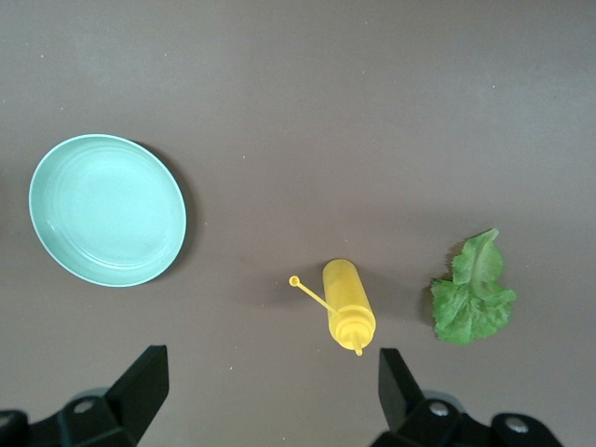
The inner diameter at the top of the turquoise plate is 18.8 centimeters.
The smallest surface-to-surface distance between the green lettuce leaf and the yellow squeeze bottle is 11.2 centimeters.
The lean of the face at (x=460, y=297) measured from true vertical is 72°.
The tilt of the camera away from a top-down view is 15°.
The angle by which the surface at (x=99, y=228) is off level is 2°.
